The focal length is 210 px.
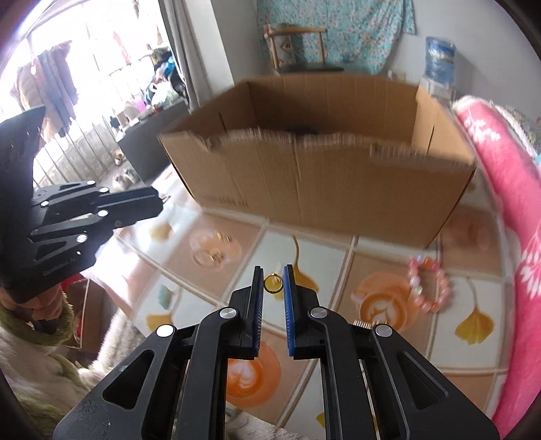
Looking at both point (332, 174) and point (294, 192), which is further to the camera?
point (294, 192)

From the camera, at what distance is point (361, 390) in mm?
41

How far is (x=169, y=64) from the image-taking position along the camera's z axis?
1.251 m

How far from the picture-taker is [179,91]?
1.390 metres

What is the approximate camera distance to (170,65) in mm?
1255

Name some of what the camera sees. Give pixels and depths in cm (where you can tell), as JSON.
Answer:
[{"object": "tablecloth", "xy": [389, 263], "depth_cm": 17.8}, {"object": "cardboard box", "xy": [321, 189], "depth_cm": 17.0}, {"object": "gold ring", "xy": [273, 283]}, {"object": "pink bracelet", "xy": [429, 284]}]

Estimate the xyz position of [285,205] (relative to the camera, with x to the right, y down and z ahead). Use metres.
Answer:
(0.010, -0.016, 0.207)

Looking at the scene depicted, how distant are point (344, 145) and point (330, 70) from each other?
124.6 cm

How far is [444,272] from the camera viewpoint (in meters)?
0.153

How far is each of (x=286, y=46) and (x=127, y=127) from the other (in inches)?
54.26

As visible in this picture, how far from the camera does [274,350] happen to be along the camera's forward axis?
0.150m

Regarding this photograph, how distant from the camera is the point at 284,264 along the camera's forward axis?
0.660 ft

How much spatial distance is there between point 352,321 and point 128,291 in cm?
26.0

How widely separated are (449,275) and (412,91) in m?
0.258

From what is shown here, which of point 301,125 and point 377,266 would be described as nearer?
point 377,266

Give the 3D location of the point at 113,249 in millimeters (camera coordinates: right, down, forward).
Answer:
(-264, 44, 261)

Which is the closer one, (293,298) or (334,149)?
(293,298)

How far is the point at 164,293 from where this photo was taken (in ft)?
0.659
